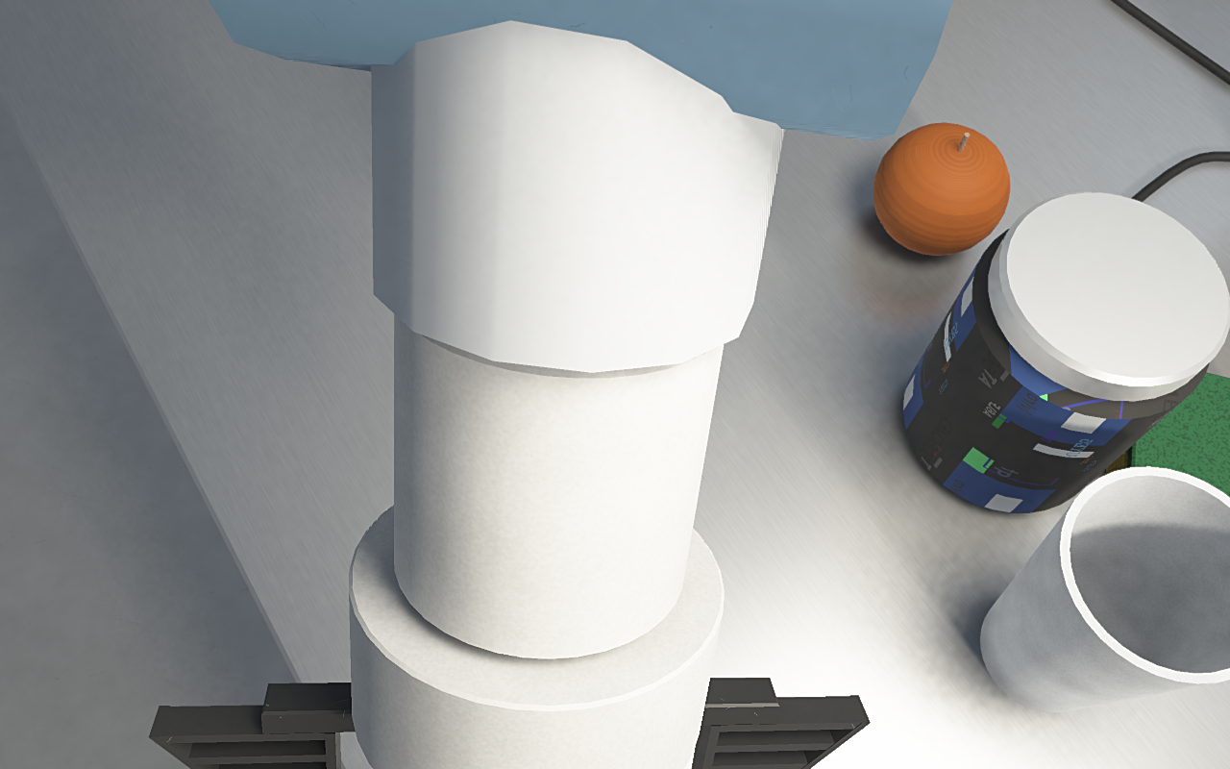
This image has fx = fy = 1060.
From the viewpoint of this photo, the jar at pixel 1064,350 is 14 inches away.
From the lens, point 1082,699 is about 15 inches away.
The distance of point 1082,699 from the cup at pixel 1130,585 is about 2 inches.
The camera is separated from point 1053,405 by 14 inches.
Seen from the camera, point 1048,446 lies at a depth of 15 inches.
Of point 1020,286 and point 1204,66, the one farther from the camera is point 1204,66.
